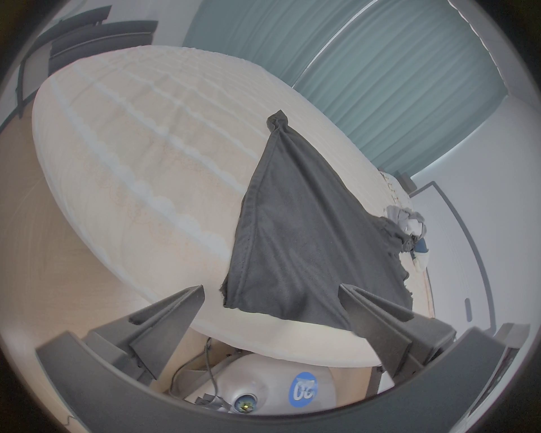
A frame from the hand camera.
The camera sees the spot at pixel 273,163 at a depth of 23 cm.
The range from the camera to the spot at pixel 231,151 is 20 cm.
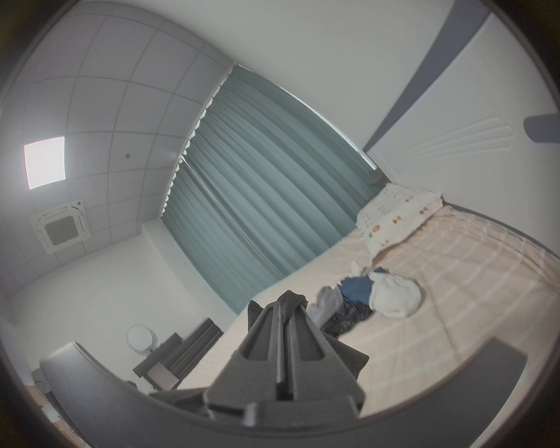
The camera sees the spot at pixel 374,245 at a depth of 65 cm.
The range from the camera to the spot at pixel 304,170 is 158 cm.
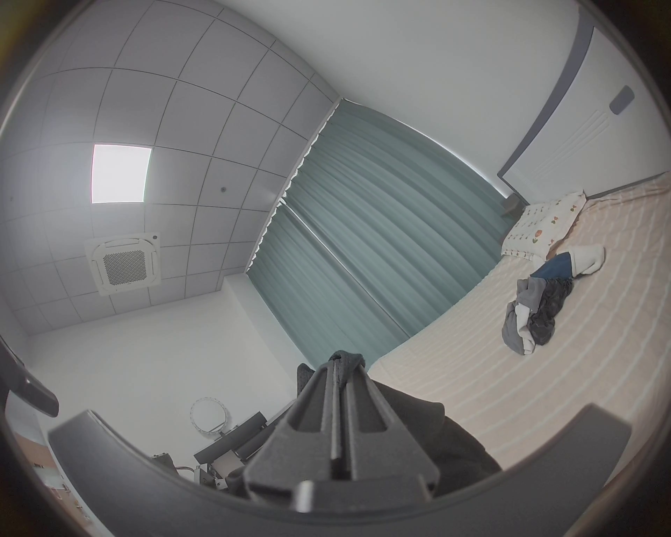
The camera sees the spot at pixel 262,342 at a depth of 262 cm.
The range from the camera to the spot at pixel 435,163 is 151 cm.
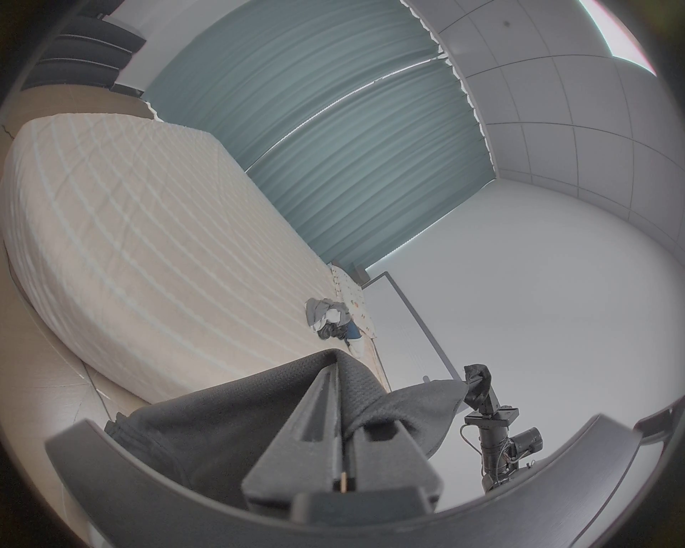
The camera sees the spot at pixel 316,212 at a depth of 188 cm.
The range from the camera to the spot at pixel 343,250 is 215 cm.
